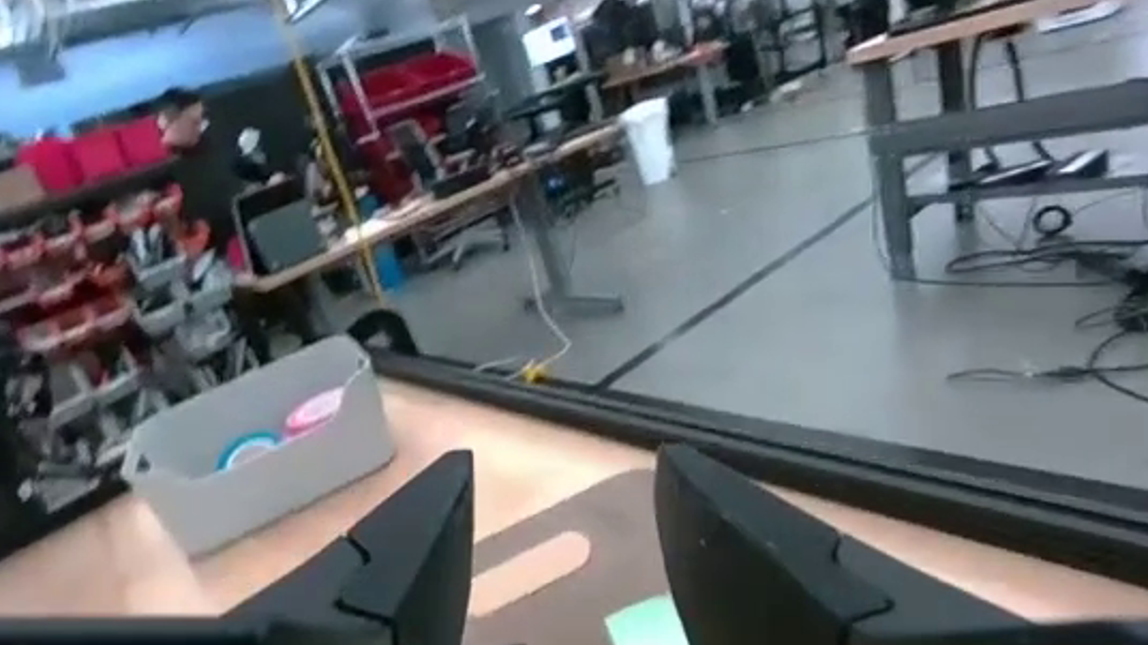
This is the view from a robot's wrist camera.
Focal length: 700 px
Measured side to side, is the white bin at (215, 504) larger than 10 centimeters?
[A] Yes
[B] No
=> A
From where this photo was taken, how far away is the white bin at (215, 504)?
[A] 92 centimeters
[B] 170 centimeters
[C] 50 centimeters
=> C
